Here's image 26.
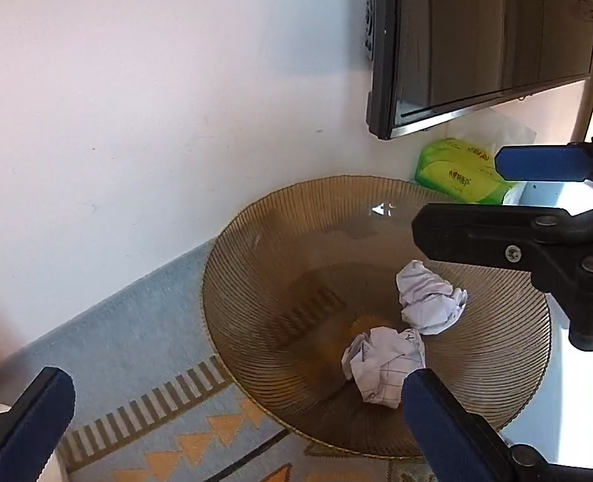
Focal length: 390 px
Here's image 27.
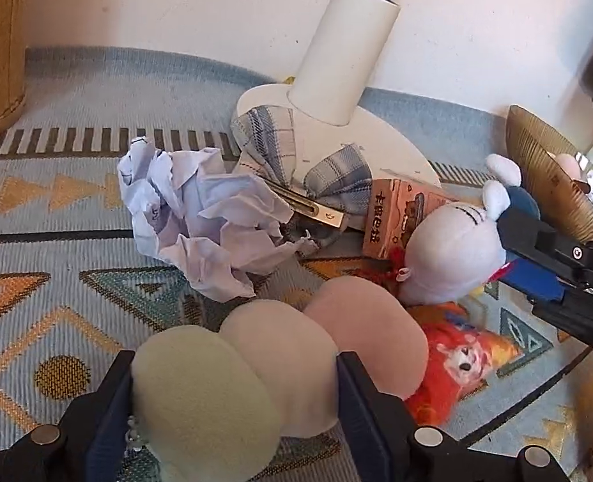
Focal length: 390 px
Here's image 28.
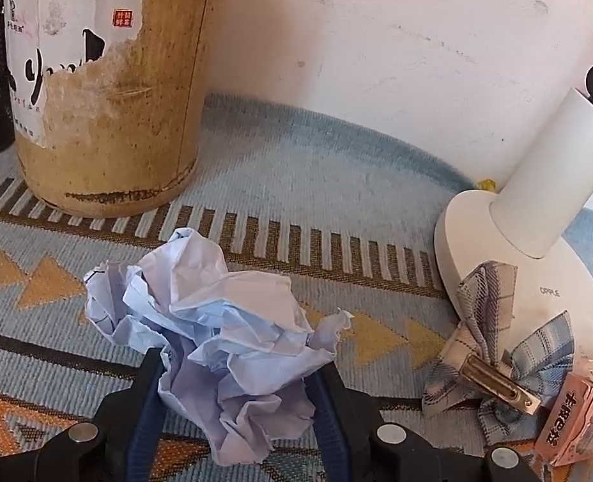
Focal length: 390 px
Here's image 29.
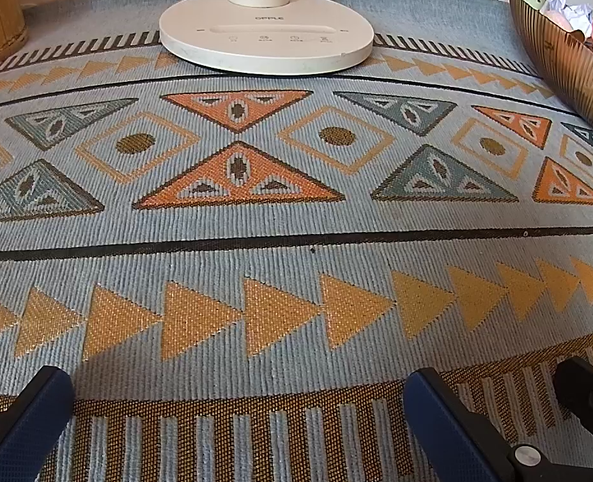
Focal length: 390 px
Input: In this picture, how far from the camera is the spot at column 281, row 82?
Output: The spot at column 281, row 82 sits about 0.211 m away.
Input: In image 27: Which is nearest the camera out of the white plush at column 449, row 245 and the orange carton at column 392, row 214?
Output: The white plush is closer.
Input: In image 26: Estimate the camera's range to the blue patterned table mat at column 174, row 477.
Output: 0.195 m from the camera.
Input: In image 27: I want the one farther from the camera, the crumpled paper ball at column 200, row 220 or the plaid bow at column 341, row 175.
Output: I think the plaid bow.
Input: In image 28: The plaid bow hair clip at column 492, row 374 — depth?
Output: Approximately 0.124 m.
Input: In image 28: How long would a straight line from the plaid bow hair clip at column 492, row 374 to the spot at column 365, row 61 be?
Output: Just about 0.199 m.
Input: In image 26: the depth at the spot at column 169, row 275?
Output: Its depth is about 0.329 m.
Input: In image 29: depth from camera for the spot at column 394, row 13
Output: 0.316 m, roughly.
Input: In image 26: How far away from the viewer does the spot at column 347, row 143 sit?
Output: Somewhere near 0.464 m.
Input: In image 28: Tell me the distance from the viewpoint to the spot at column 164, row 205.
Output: Approximately 0.188 m.
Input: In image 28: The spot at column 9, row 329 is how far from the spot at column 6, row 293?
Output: approx 0.019 m
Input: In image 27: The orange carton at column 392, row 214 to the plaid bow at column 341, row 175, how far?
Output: They're about 0.034 m apart.
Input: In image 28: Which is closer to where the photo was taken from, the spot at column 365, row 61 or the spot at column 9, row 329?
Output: The spot at column 9, row 329 is closer.
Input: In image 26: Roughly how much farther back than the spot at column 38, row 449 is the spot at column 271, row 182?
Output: Just about 0.338 m.
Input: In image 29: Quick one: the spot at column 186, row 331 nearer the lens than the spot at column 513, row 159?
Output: yes
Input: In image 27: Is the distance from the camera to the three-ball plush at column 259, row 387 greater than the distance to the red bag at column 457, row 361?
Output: no
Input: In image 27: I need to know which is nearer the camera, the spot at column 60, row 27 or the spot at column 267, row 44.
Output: Going with the spot at column 60, row 27.
